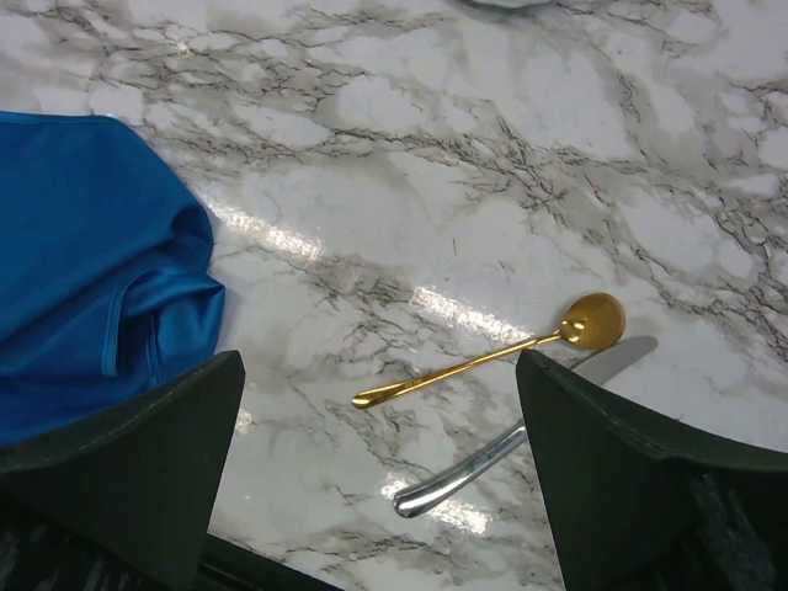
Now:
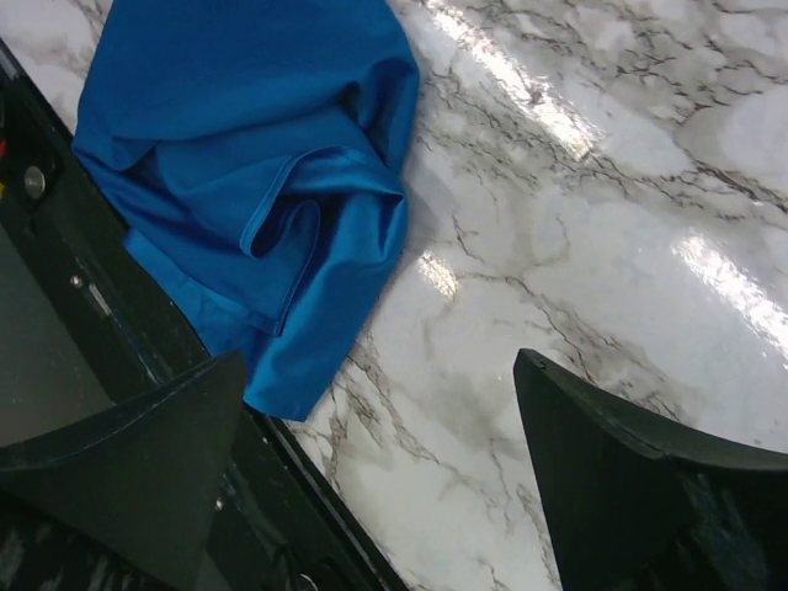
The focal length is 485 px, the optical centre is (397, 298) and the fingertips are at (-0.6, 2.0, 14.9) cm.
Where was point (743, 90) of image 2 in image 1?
[337, 84]
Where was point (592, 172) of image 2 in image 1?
[274, 156]
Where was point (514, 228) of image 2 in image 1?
[236, 211]
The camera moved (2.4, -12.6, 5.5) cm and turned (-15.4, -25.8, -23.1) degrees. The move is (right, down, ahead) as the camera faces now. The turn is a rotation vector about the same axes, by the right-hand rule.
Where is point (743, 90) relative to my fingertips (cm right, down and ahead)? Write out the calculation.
Match in image 1: (337, 84)
Lens distortion: small
Corrected for the turn = (337, 84) rotated by (15.4, 25.8, 23.1) degrees = (719, -87)
Disparity in y = -87 - 90 = -177 px
Pixels from centre = -87 - 298 = -385 px
Depth = (focal length * move down - pixels from centre * move ahead) / disparity = (485 * (-12.6) - (-385) * 5.5) / (-177) = (-6111 - (-2117.5)) / (-177) = -3993.5 / (-177) = 22.6 cm
Right of the camera ~ 16.4 cm
Down from the camera ~ -9.8 cm
From the fingertips = (right, down, depth) - fingertips = (16.4, -9.8, 22.6) - (-0.6, 2.0, 14.9) = (17.0, -11.8, 7.7) cm
Would the fingertips close on that exact spot? no
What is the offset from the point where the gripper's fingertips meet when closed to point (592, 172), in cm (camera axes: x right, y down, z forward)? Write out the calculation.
Match in image 1: (274, 156)
Lens distortion: small
Corrected for the turn = (274, 156) rotated by (15.4, 25.8, 23.1) degrees = (596, -1)
Disparity in y = -1 - 172 = -173 px
Pixels from centre = -1 - 298 = -299 px
Depth = (focal length * move down - pixels from centre * move ahead) / disparity = (485 * (-12.6) - (-299) * 5.5) / (-173) = (-6111 - (-1644.5)) / (-173) = -4466.5 / (-173) = 25.8 cm
Right of the camera = (x - centre x) * depth / focal length = (592 - 397) * 25.8 / 485 = 10.4 cm
Down from the camera = (y - centre y) * depth / focal length = (172 - 298) * 25.8 / 485 = -6.7 cm
From the fingertips = (right, down, depth) - fingertips = (10.4, -6.7, 25.8) - (-0.6, 2.0, 14.9) = (11.0, -8.7, 10.9) cm
Would the fingertips close on that exact spot? no
